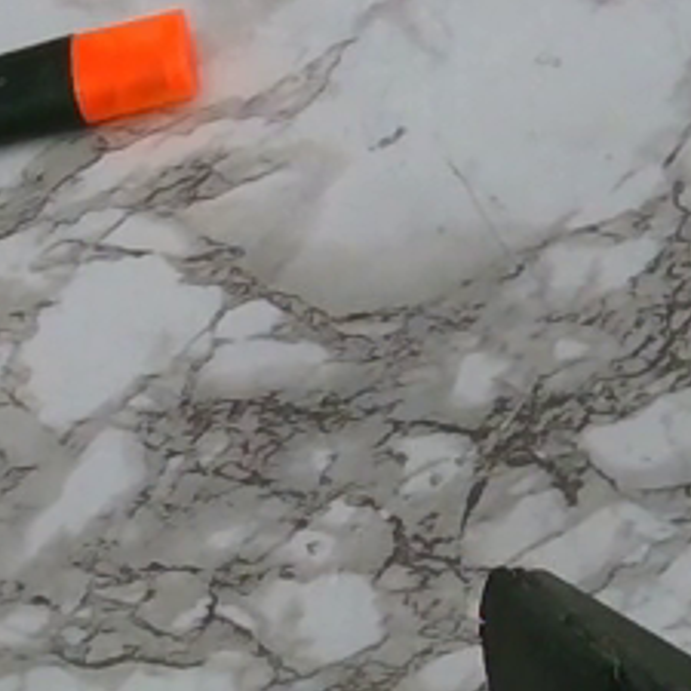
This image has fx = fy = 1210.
The range from the camera to the orange cap at column 133, row 66 is 13 in.
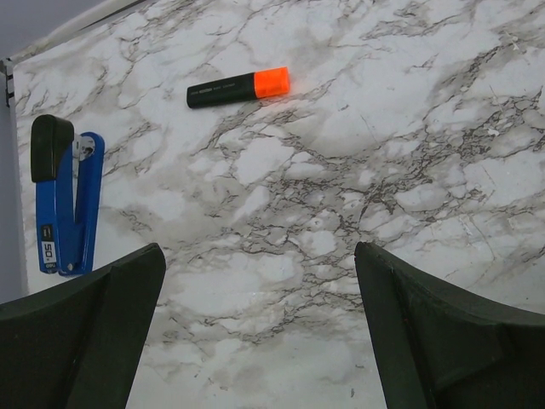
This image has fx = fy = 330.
The range from the camera to the orange-capped black marker at column 269, row 83 is 13 in.
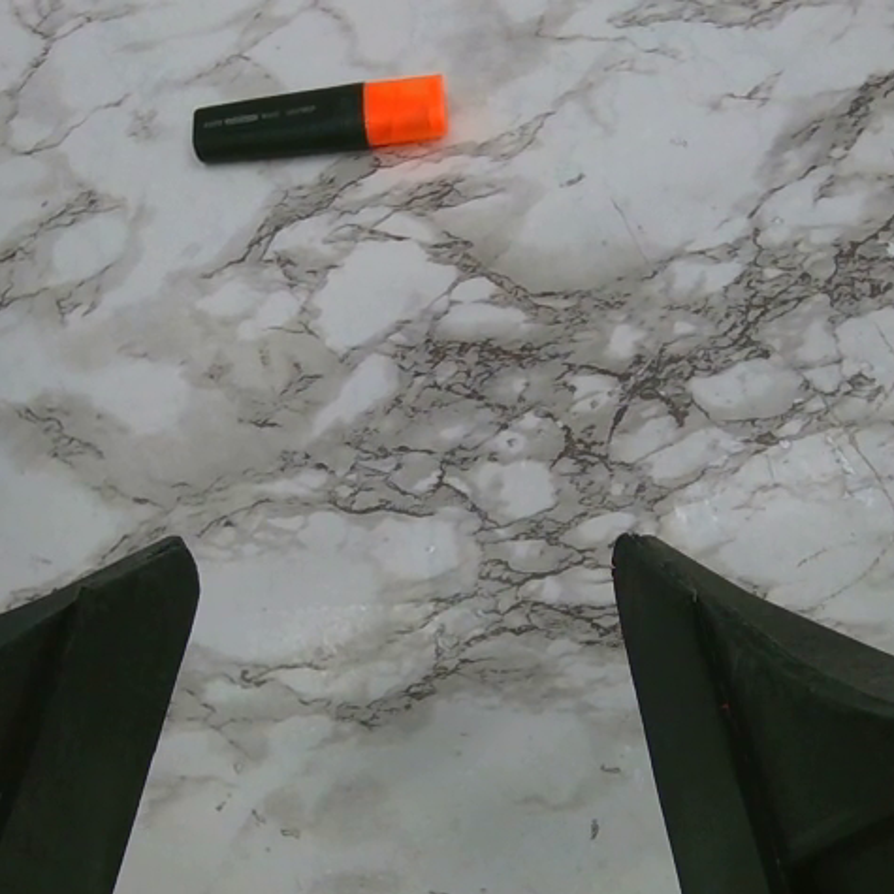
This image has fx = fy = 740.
The range from the camera to the marker at column 367, row 113 is 12 in.
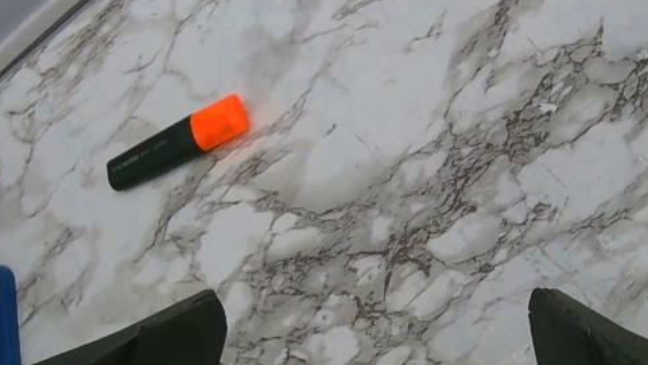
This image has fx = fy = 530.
The range from the camera to the orange-capped black marker at column 218, row 121 is 13 in.
